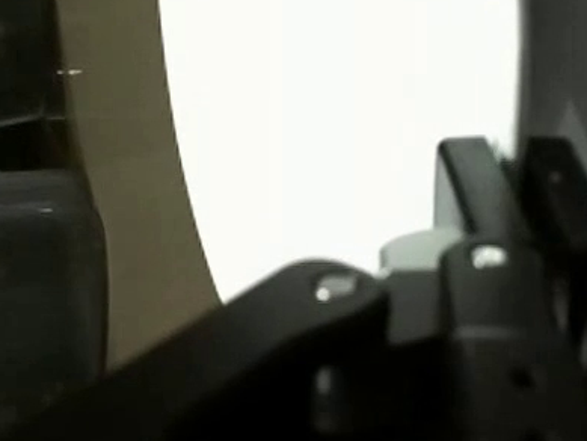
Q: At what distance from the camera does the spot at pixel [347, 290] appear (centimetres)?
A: roughly 12.2 cm
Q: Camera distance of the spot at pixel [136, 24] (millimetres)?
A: roughly 455 mm
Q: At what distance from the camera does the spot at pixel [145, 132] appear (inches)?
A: roughly 18.2 in
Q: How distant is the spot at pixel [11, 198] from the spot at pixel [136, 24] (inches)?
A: roughly 5.1 in
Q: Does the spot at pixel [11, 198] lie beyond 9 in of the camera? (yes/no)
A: yes
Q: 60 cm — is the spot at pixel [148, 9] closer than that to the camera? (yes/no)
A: yes
